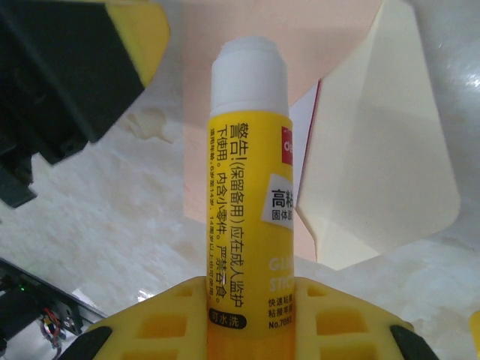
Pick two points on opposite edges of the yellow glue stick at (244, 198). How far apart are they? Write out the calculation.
Real size ≈ 2.3 cm
Opposite edges: (208, 198), (292, 198)
Apparent size = 292 - 208 = 84 px
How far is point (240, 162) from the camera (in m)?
0.076
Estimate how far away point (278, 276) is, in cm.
7.5
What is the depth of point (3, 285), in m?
0.497
